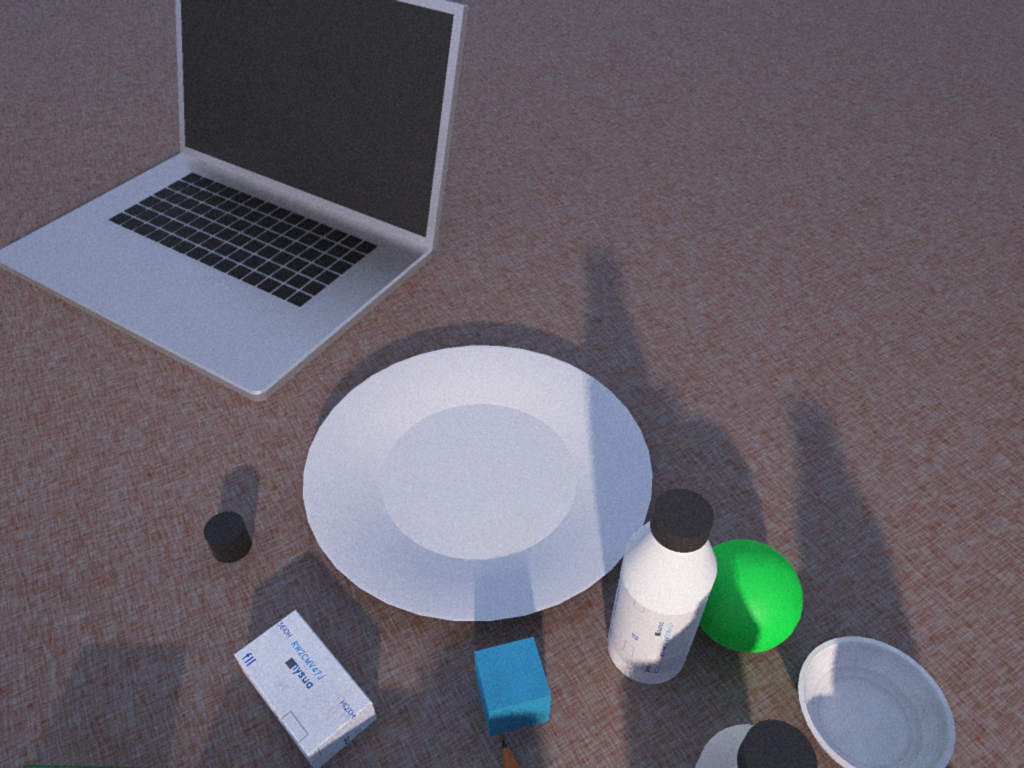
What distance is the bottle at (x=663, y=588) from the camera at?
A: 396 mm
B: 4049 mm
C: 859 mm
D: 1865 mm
A: 396 mm

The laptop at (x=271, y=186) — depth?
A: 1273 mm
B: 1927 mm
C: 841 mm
C: 841 mm

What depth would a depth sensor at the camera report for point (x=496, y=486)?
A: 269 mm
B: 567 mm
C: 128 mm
B: 567 mm

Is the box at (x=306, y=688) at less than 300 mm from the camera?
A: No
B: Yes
A: No

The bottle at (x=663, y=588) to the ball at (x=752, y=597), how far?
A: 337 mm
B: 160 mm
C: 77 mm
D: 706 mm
C: 77 mm

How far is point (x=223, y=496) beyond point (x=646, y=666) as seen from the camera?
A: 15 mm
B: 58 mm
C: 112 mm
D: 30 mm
C: 112 mm

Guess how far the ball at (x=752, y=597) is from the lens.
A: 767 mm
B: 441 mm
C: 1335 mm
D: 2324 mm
B: 441 mm

